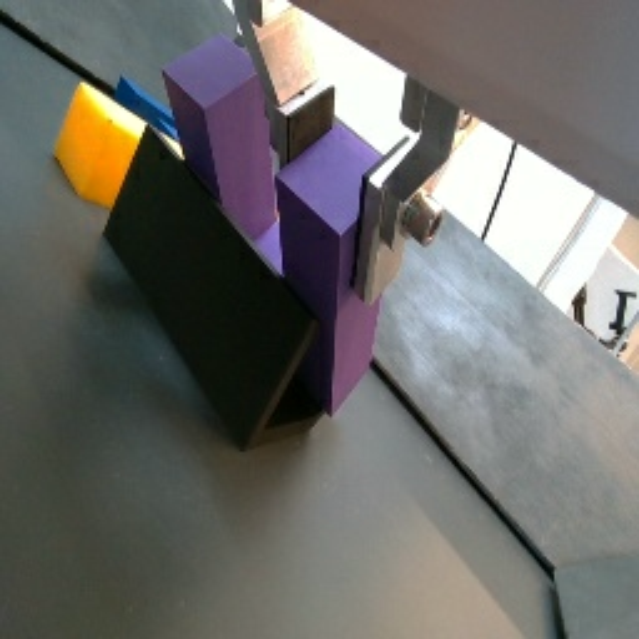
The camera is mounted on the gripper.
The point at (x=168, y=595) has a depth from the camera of 9.4cm.
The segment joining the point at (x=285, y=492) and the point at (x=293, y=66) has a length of 11.5cm.
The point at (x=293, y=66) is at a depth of 12.4cm.
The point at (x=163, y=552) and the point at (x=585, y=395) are 40.4cm apart.
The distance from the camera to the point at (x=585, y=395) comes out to 37.1cm.
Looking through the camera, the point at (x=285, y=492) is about 15.3cm away.
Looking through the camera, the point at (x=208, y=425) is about 15.0cm away.
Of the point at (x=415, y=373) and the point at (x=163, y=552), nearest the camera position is the point at (x=163, y=552).
